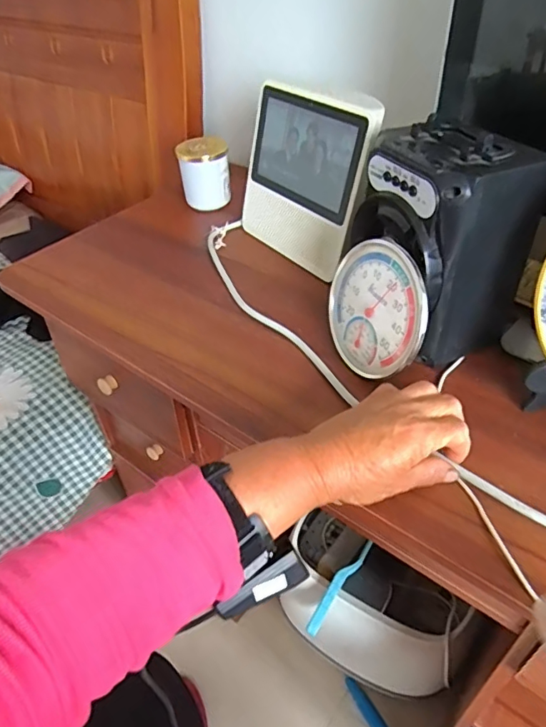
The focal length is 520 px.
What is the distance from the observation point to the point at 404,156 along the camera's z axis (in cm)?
41.8

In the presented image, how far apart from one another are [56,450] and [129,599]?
626 millimetres

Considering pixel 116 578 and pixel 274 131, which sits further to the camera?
pixel 274 131

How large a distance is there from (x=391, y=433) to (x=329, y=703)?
759 millimetres

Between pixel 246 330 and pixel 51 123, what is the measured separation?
34.90 inches

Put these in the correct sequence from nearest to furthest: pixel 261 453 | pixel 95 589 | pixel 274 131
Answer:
1. pixel 95 589
2. pixel 261 453
3. pixel 274 131

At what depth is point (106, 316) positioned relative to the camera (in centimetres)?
60.5

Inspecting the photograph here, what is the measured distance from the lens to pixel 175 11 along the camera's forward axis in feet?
2.488

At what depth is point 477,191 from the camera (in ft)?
1.262

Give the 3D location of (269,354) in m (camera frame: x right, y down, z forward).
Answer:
(-0.004, -0.009, 0.521)

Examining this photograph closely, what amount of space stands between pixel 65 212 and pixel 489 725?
4.174 ft

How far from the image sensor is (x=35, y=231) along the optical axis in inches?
38.90

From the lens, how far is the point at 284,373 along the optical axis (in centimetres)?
50.1

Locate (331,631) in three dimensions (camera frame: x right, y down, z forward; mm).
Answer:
(90, 415, 800)

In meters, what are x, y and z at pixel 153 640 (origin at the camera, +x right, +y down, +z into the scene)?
(-0.073, 0.170, 0.316)

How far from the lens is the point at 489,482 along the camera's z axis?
1.329 feet

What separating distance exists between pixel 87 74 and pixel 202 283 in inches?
22.98

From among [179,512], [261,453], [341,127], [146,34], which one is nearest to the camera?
[179,512]

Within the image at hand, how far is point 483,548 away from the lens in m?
0.368

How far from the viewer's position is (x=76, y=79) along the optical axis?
0.966 metres

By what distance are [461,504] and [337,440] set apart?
10.7 centimetres

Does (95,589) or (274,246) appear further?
(274,246)

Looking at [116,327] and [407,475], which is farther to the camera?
[116,327]
